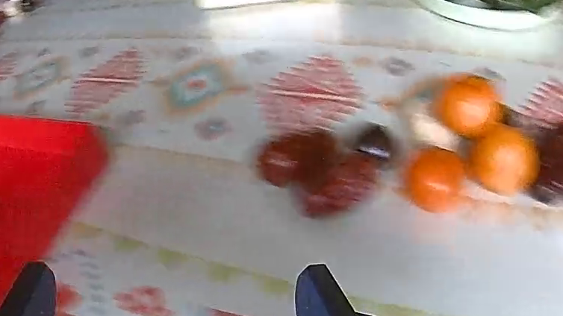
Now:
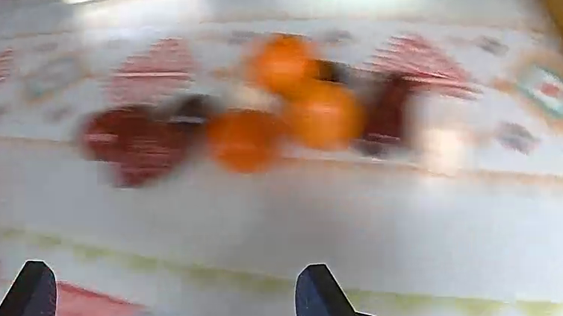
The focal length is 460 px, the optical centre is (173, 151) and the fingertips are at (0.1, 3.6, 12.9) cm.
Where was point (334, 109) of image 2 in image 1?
[516, 153]
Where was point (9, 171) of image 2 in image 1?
[163, 186]
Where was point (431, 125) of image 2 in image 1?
out of view
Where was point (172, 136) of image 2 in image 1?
[359, 167]
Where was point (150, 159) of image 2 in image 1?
[337, 190]
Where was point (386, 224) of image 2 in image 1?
[559, 269]
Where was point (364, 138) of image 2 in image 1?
[540, 185]
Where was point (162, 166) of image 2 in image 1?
[351, 199]
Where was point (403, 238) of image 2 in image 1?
out of view
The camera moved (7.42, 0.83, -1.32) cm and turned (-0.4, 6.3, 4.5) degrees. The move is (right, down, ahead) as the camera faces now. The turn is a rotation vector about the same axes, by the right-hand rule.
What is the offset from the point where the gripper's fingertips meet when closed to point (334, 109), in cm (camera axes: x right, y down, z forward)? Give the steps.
Match in image 1: (516, 153)
Lens distortion: too large to triangulate
Depth by eye ≈ 21.3 cm
Right of the camera ≈ 7.8 cm
Down from the camera ≈ -2.0 cm
From the fingertips = (right, down, depth) - fingertips = (7.8, -2.0, 21.3) - (0.1, 3.6, 12.9) = (7.7, -5.6, 8.4) cm
Would closing now pinch that exact spot? no
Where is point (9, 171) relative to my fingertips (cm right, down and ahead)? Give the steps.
Match in image 1: (163, 186)
Lens distortion: too large to triangulate
Depth by eye ≈ 29.8 cm
Right of the camera ≈ -11.2 cm
Down from the camera ≈ 1.4 cm
From the fingertips = (right, down, depth) - fingertips = (-11.2, 1.4, 29.8) - (0.1, 3.6, 12.9) = (-11.3, -2.2, 16.9) cm
Would closing now pinch that exact spot? no
